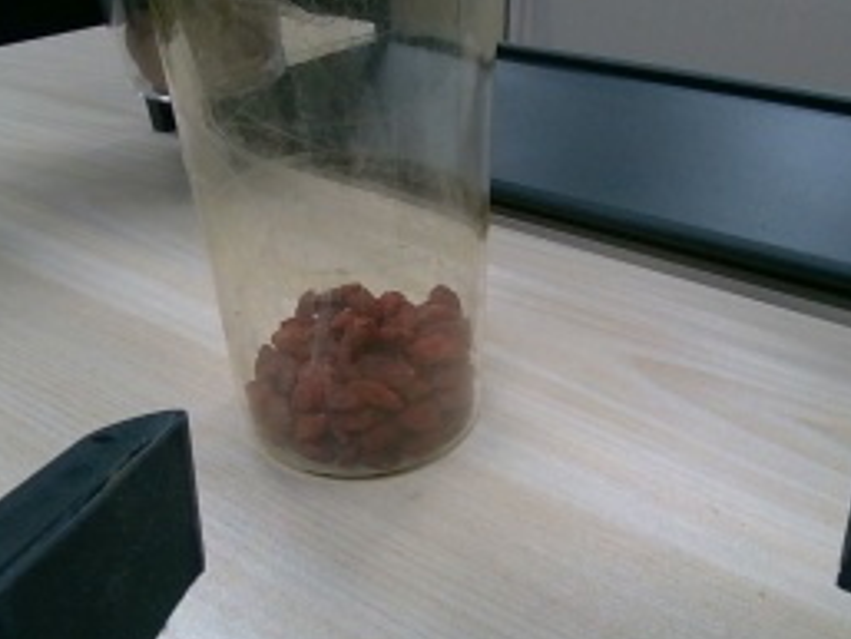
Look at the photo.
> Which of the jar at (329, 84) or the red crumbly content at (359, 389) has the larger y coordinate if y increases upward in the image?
the jar
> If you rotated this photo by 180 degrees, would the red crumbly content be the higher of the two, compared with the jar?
yes
